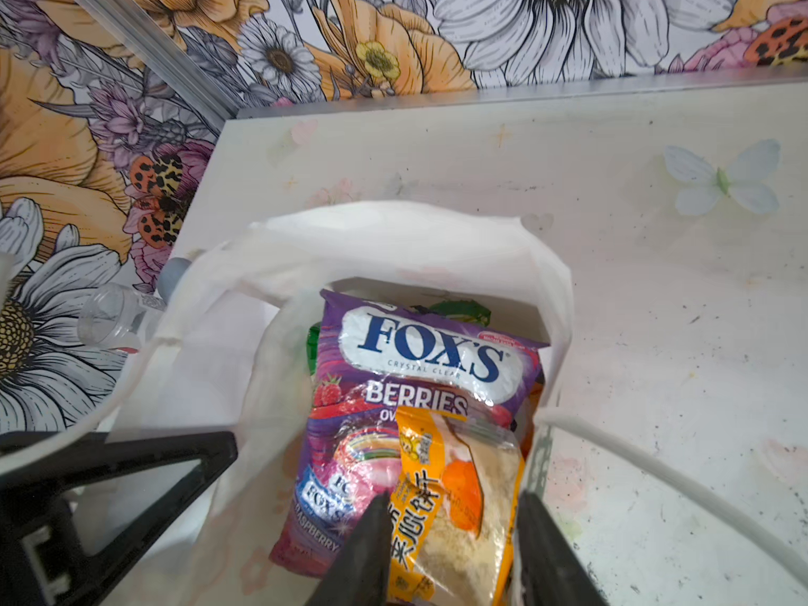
Straight-line range from the fingertips to the purple packet near (421, 359): eighty-eight millimetres.
Straight-line range from the fingertips to the orange packet near (466, 465): sixty-eight millimetres.
